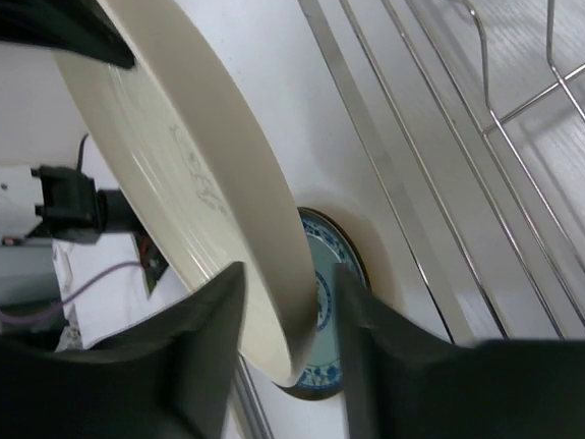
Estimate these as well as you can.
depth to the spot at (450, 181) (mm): 241
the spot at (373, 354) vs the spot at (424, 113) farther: spot at (424, 113)
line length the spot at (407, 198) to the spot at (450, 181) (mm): 32
